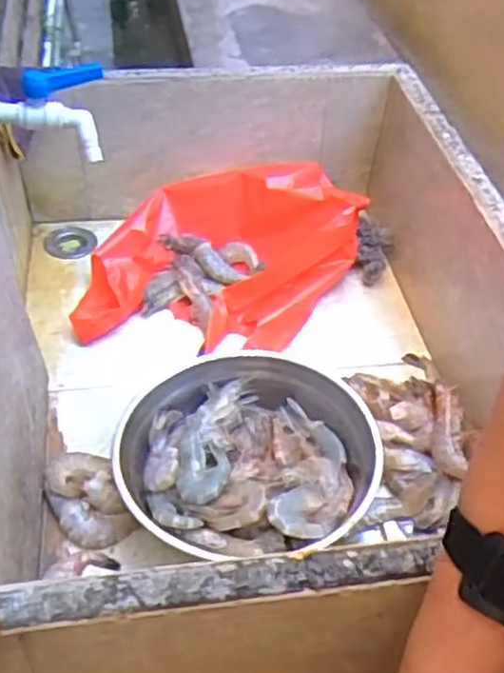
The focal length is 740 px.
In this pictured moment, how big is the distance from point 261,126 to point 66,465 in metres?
0.493

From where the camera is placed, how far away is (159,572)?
41.1cm

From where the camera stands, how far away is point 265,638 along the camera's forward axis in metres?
0.438

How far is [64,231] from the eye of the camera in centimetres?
95.9

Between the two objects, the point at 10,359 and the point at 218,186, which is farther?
the point at 218,186

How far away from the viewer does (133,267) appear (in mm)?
863

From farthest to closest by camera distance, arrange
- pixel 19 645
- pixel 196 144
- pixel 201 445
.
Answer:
1. pixel 196 144
2. pixel 201 445
3. pixel 19 645

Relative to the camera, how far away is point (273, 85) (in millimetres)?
886

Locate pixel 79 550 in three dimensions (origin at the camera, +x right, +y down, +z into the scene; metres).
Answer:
(-0.145, 0.180, 0.621)

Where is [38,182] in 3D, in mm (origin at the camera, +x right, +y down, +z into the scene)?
(-265, -192, 922)

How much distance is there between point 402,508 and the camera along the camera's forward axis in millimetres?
651

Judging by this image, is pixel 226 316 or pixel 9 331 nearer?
pixel 9 331

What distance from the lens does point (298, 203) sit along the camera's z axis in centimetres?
87.2

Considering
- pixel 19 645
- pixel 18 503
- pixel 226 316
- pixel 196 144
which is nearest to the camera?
pixel 19 645

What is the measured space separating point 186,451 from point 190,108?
1.480 ft

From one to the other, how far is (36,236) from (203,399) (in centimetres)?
38.2

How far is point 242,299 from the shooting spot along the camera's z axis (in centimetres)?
82.4

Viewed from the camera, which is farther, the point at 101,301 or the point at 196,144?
the point at 196,144

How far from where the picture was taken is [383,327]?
85.2 centimetres

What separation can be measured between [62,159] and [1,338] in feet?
1.259

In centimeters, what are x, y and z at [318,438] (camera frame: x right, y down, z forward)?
(6.2, 9.6, 69.7)

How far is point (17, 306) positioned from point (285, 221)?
1.151ft

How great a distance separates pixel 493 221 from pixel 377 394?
20.2cm
